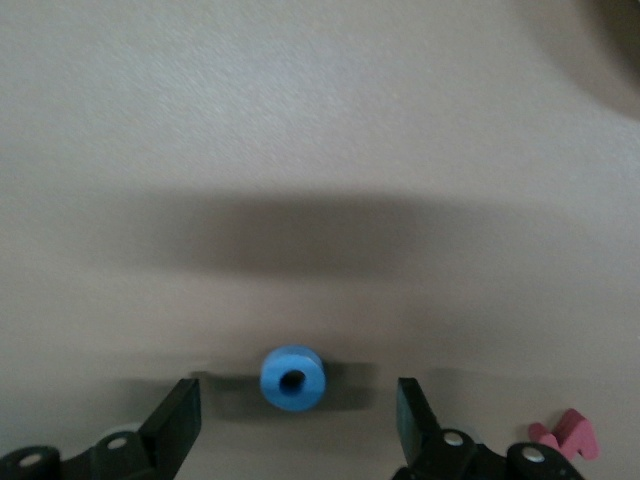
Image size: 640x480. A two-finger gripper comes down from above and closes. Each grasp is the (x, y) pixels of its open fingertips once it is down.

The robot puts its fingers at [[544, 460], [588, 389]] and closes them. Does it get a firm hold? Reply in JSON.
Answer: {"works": true}

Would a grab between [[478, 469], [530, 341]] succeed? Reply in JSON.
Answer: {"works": false, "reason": "misses"}

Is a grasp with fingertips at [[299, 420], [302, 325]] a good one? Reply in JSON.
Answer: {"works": true}

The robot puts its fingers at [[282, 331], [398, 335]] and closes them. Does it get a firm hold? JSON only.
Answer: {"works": false, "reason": "slips"}

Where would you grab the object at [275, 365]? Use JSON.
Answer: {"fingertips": [[235, 375], [350, 373]]}

